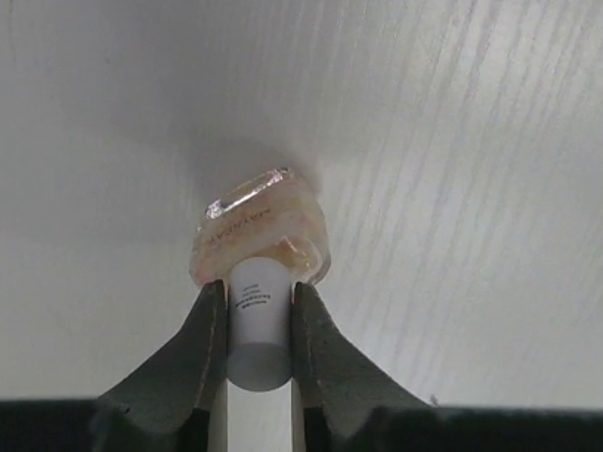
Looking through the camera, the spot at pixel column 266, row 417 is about 0.230 metres away.
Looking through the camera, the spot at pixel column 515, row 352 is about 0.207 metres away.
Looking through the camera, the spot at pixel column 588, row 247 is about 0.185 metres away.
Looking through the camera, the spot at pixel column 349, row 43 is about 0.156 metres away.
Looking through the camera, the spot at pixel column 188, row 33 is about 0.156 metres away.
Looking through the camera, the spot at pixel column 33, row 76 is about 0.164 metres away.
